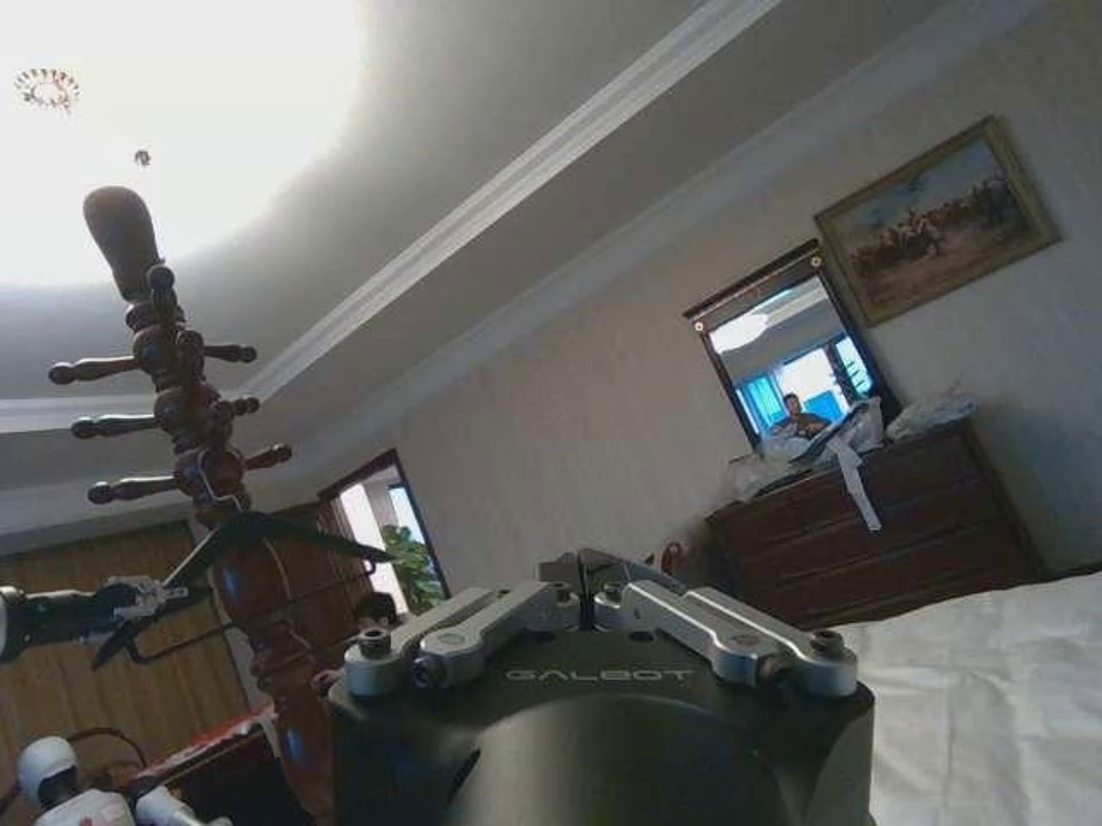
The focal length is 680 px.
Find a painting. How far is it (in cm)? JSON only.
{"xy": [958, 214], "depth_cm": 298.1}
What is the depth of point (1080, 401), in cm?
280.3
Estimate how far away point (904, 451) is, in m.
2.734
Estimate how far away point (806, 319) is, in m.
3.325
